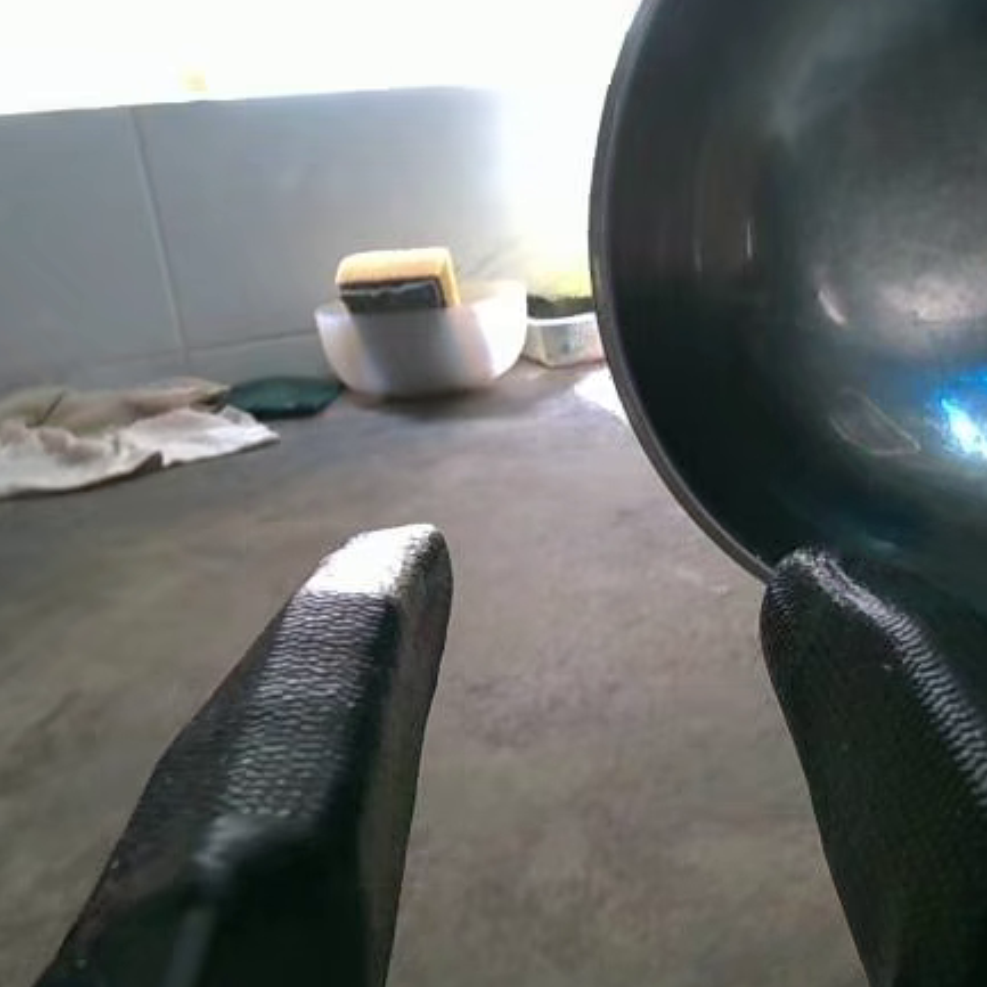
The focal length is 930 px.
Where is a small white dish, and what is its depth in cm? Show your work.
Position in the image: (418, 343)
Edges: (327, 355), (526, 329)
Span in the image = √((526 - 327)² + (355 - 329)²) = 201 px
Physical span ≈ 13.3 cm
Depth = focal length · physical span / span in the image = 930 · 13.3 / 201 = 61.5 cm
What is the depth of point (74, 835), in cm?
21.8
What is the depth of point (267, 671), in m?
0.07
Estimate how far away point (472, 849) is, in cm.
20.1
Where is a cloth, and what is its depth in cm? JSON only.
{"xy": [39, 438], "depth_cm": 55.6}
